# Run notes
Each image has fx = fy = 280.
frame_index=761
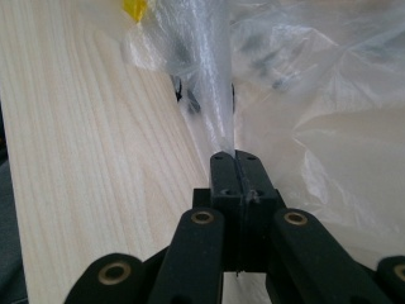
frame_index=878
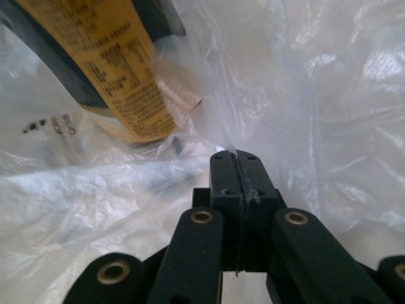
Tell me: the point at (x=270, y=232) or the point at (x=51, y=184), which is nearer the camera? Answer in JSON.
{"result": "point at (x=270, y=232)"}
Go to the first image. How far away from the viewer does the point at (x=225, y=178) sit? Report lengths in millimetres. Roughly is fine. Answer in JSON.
{"result_mm": 84}
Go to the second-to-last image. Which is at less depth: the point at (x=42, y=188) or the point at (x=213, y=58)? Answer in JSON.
{"result": "point at (x=213, y=58)"}
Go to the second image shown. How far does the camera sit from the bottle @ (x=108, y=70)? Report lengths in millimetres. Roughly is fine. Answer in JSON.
{"result_mm": 92}
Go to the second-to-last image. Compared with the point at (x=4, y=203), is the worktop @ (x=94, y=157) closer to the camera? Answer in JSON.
{"result": true}
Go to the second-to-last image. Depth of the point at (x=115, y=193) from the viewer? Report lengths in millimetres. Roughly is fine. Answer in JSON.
{"result_mm": 128}
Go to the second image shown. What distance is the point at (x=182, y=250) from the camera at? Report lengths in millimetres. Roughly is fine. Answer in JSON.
{"result_mm": 58}
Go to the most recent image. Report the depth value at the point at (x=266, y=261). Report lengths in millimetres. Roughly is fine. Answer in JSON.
{"result_mm": 76}
